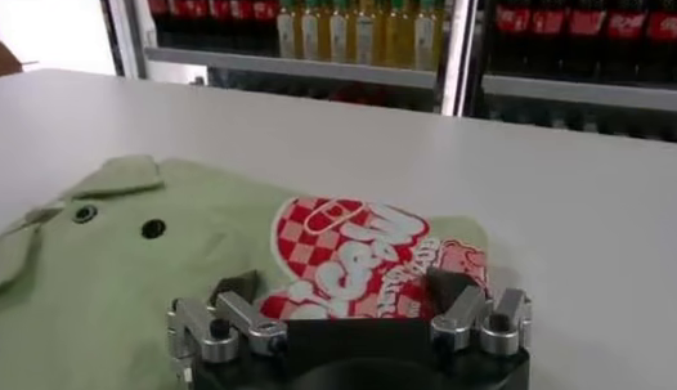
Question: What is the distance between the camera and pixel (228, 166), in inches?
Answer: 15.7 in

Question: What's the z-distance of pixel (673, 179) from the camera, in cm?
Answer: 37.4 cm

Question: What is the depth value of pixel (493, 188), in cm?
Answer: 36.2 cm

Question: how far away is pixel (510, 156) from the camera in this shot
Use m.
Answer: 0.415 m

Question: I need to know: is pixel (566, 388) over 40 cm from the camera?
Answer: No

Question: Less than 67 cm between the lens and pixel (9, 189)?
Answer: Yes

